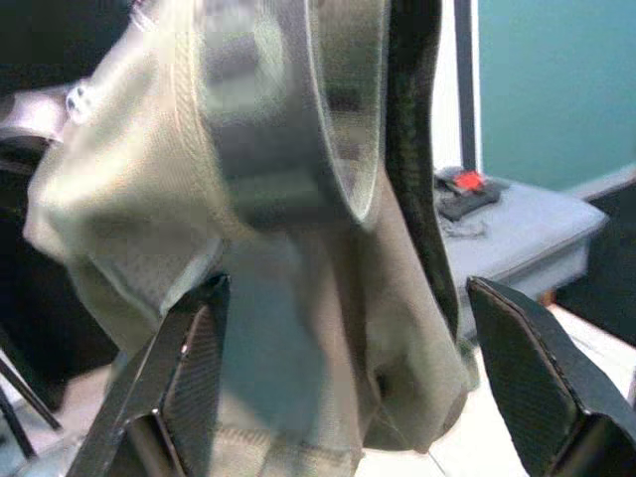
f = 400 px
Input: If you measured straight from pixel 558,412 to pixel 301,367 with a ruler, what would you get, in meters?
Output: 0.077 m
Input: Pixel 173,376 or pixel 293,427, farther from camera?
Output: pixel 293,427
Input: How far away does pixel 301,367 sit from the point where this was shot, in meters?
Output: 0.129 m
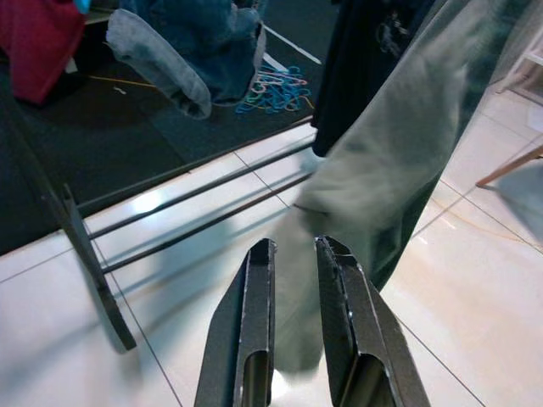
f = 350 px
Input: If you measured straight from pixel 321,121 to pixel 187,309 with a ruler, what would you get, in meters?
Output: 0.561 m
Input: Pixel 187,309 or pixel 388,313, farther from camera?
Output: pixel 187,309
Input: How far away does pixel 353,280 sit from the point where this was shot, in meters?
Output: 0.081 m
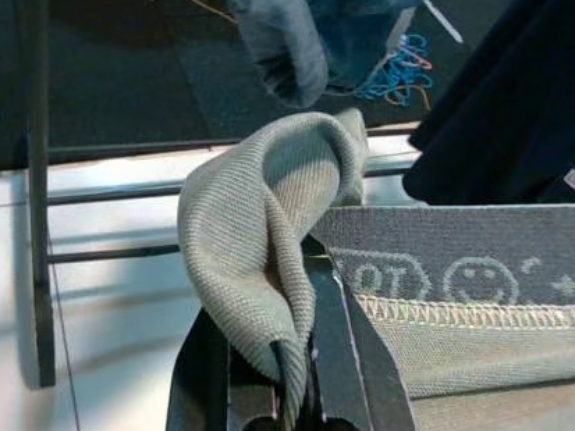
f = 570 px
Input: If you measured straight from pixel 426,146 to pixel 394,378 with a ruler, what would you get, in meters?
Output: 0.819 m
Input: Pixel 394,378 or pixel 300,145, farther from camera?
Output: pixel 300,145
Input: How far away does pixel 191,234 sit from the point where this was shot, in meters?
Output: 0.069 m
